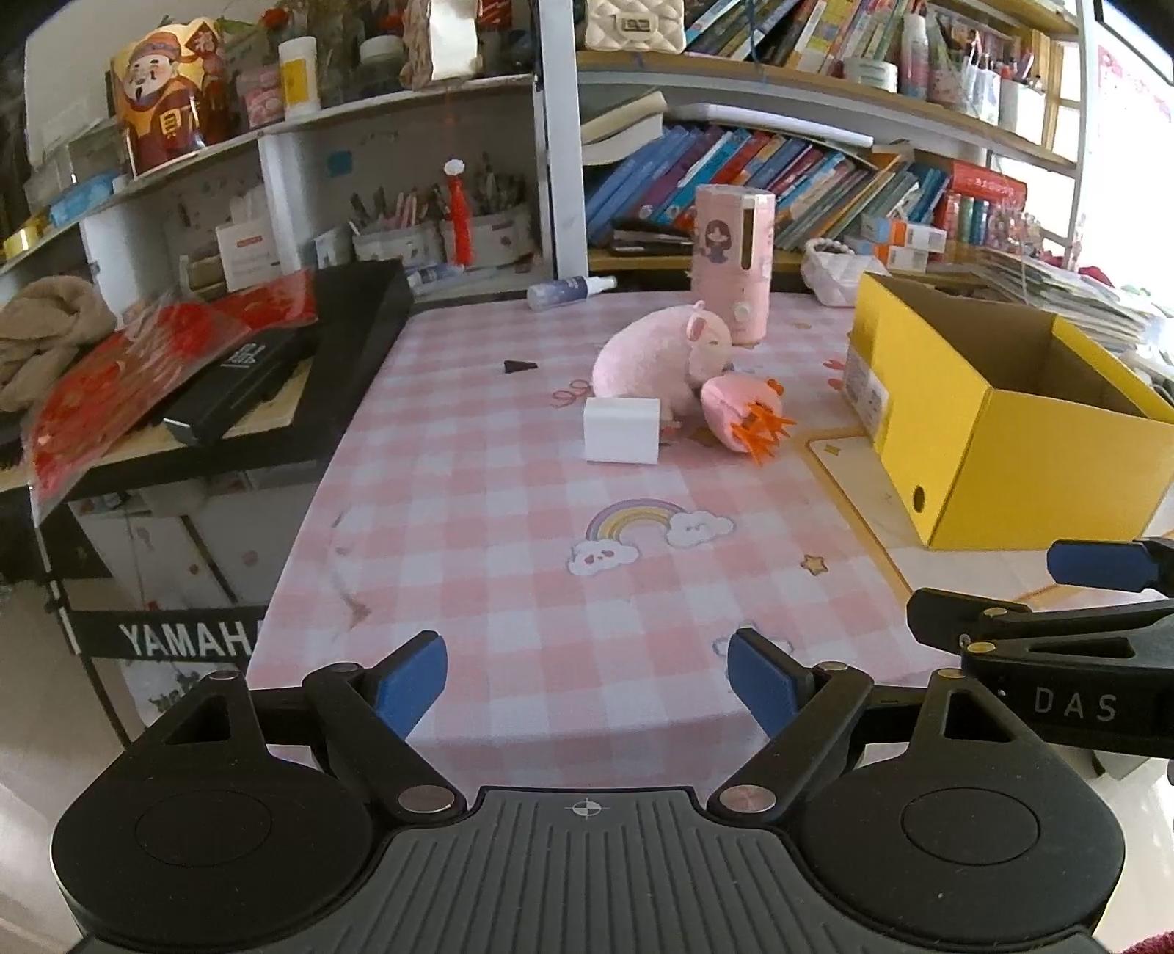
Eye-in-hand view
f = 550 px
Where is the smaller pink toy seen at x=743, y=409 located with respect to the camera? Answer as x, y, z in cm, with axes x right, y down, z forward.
10.3, -6.6, 35.3
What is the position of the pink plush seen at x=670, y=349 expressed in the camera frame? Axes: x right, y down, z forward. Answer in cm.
5.6, -10.9, 36.5
